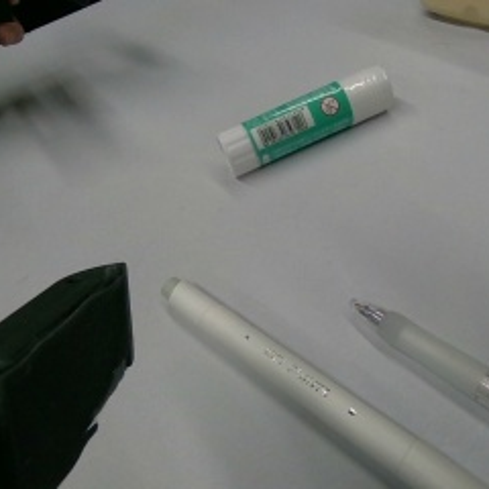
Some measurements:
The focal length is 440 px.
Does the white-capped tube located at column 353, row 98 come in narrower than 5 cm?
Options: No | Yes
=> Yes
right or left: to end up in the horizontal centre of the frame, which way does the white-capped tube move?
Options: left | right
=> left
